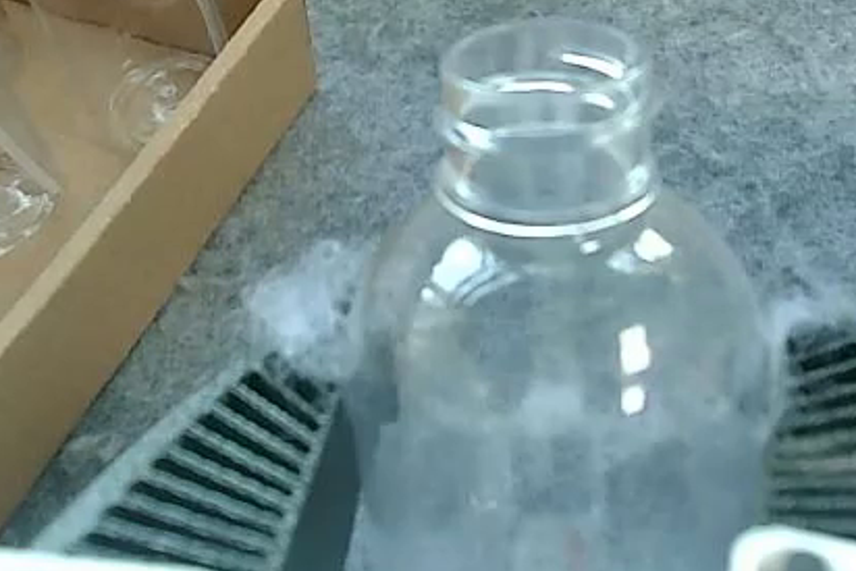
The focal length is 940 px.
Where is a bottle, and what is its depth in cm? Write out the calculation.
Pixel: (562, 397)
Edges: (364, 339), (765, 339)
Size in pixels = 765 − 364 = 401 px
Actual size ≈ 4.7 cm
Depth = focal length × actual size ÷ size in pixels = 940 × 4.7 ÷ 401 = 11.0 cm
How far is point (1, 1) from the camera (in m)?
0.309
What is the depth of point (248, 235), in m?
0.238
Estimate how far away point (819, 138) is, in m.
0.248
